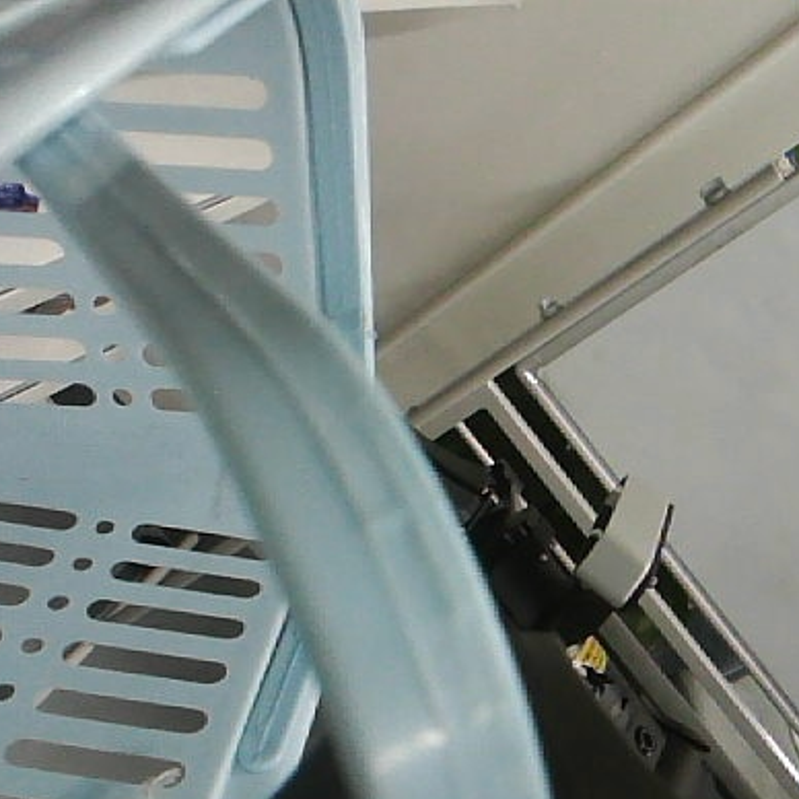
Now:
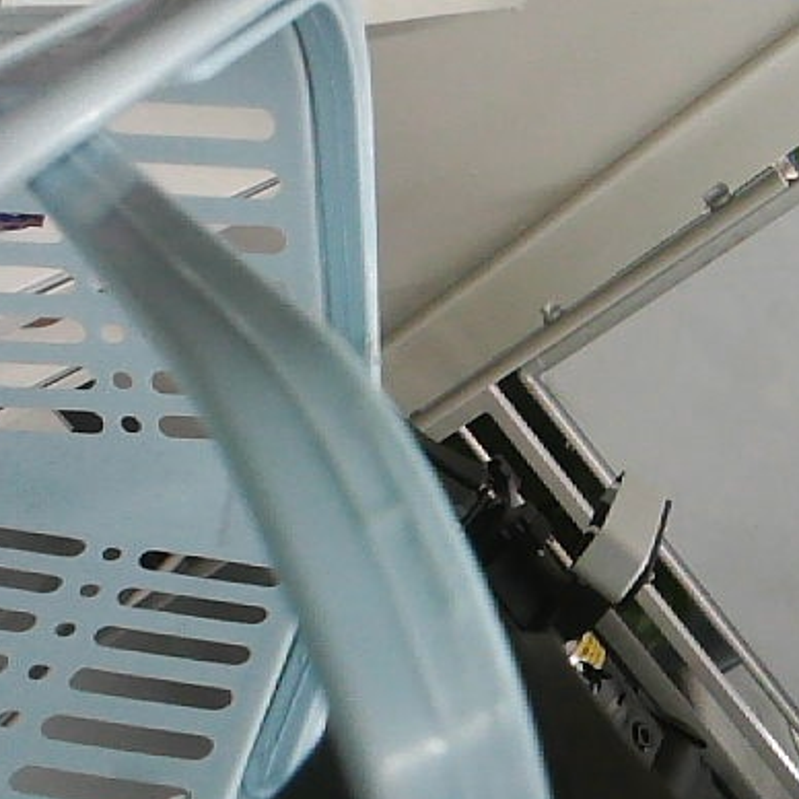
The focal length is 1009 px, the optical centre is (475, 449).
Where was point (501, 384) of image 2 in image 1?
[498, 380]
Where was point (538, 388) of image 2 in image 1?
[537, 386]
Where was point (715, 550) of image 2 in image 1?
[712, 547]
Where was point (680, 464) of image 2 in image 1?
[677, 460]
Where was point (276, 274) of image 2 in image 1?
[251, 234]
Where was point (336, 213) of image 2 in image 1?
[309, 170]
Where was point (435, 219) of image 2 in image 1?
[435, 218]
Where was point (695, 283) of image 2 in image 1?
[691, 278]
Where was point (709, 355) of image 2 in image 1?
[706, 350]
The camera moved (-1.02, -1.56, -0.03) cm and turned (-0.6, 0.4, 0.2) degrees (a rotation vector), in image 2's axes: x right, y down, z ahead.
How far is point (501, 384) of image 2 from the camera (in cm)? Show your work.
Match in image 1: (498, 380)
Lens distortion: small
Without the rotation = (498, 380) rotated by (0.6, -0.4, -0.2) degrees = (491, 369)
Parallax in y = 369 − 384 = -15 px
Pixels from centre = 369 − 449 = -80 px
Depth = (focal length × move down − pixels from centre × move ahead) / parallax = (1009 × (-1.56) − (-80) × (-0.03)) / (-15) = (-1574.04 − 2.4) / (-15) = -1576.44 / (-15) = 105.1 cm
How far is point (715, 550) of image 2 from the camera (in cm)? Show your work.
Match in image 1: (712, 547)
Lens distortion: small
Without the rotation = (712, 547) rotated by (0.6, -0.4, -0.2) degrees = (705, 535)
Parallax in y = 535 − 550 = -15 px
Pixels from centre = 535 − 449 = 86 px
Depth = (focal length × move down − pixels from centre × move ahead) / parallax = (1009 × (-1.56) − 86 × (-0.03)) / (-15) = (-1574.04 − (-2.58)) / (-15) = -1571.46 / (-15) = 104.8 cm
